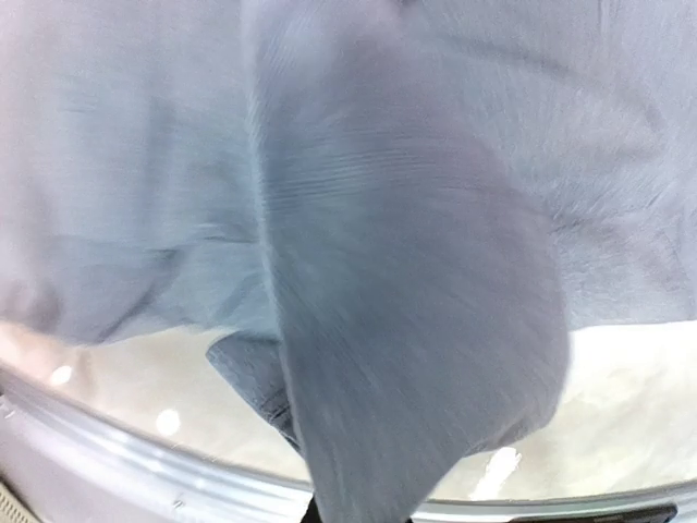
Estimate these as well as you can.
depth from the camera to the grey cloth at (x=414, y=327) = 170 millimeters
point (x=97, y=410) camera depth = 263 millimeters
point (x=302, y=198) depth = 170 millimeters
